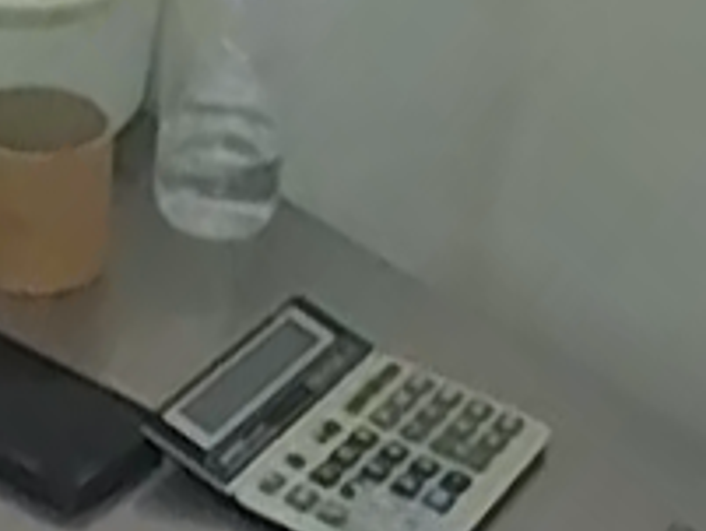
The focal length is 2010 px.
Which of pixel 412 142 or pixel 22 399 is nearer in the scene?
pixel 22 399

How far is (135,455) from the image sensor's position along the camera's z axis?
0.977 metres

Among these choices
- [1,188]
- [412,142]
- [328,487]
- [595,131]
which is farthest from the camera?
[412,142]

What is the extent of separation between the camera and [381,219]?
1.535 m

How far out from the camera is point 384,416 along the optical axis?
40.07 inches

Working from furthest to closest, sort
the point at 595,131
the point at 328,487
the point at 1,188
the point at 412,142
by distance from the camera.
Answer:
the point at 412,142 > the point at 595,131 > the point at 1,188 > the point at 328,487

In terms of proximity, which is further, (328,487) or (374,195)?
(374,195)

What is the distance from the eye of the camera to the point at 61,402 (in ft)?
3.285

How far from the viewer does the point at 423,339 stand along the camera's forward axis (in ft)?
3.875

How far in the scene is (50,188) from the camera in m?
1.099

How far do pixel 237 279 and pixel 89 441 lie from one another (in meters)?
0.245

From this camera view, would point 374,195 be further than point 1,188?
Yes

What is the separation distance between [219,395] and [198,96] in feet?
0.837

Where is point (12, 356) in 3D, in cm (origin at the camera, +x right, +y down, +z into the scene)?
(-17.5, 4.7, 102.5)

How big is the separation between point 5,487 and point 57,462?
29 mm

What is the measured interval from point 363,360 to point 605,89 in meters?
0.321

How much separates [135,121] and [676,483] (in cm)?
39.8

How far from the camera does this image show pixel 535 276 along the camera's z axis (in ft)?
4.815

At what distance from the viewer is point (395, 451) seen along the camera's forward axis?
0.991 m

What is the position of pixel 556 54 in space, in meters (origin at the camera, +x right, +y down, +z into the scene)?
(0.130, -0.135, 1.314)

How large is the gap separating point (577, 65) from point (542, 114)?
0.067 metres

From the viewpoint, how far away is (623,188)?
1.338 meters

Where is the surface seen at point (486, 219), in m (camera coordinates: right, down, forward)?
(0.096, -0.033, 1.465)
